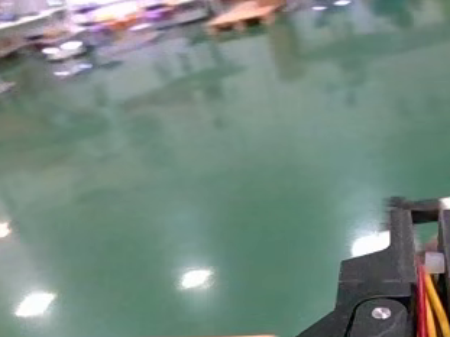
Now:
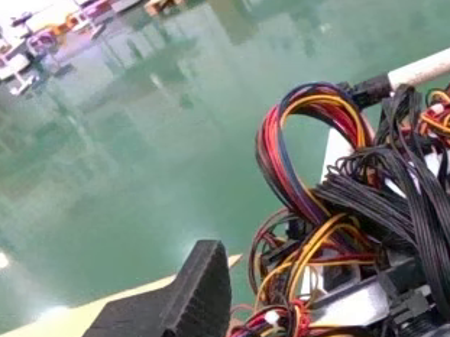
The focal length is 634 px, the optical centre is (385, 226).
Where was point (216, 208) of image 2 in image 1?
[229, 240]
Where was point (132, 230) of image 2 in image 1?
[143, 240]
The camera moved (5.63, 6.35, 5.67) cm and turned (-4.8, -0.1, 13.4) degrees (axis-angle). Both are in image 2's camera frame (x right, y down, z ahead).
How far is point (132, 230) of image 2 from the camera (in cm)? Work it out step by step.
Match in image 1: (143, 240)
Lens distortion: small
Without the rotation = (143, 240) rotated by (4.8, 0.1, -13.4) degrees = (148, 243)
Disparity in x = 148 − 132 = 16 px
Pixels from centre = 148 − 385 = -237 px
Depth = (focal length × move right − pixels from centre × move ahead) ÷ disparity = (634 × 5.63 − (-237) × 5.67) ÷ 16 = (3569.42 − (-1343.79)) ÷ 16 = 4913.21 ÷ 16 = 307.1 cm
